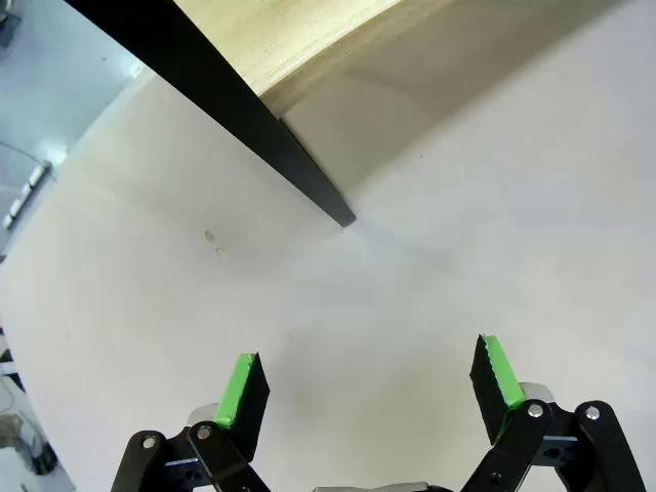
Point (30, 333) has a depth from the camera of 11.7in.
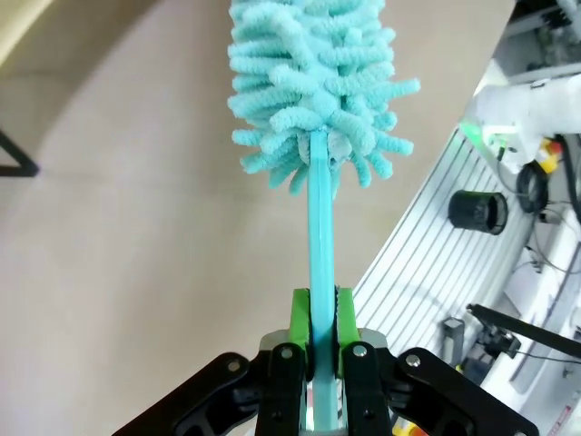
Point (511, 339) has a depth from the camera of 24.0in.
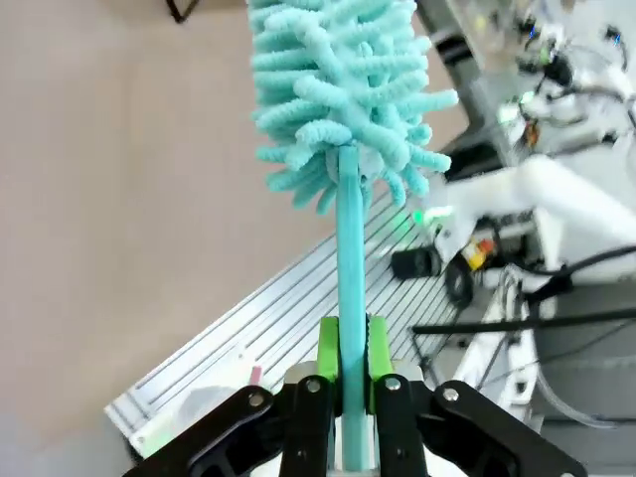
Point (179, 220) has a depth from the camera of 15.5in.
